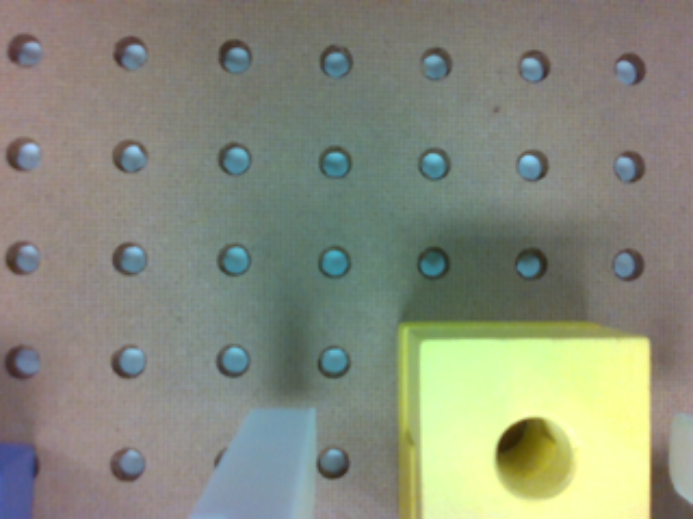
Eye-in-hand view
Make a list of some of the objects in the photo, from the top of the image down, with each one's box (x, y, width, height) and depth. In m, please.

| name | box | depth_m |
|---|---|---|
| yellow block | [398, 322, 252, 197] | 0.135 |
| blue block | [0, 443, 37, 76] | 0.150 |

